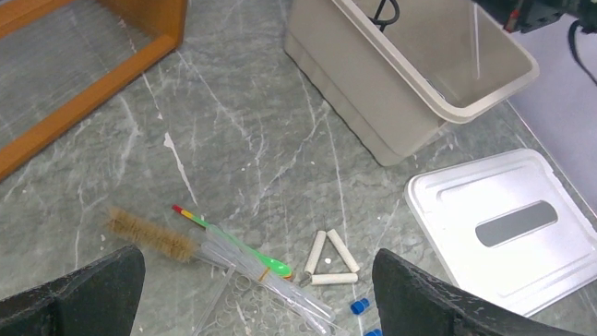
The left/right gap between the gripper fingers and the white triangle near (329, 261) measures 3 inches to the right.
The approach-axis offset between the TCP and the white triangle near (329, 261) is 6 inches.
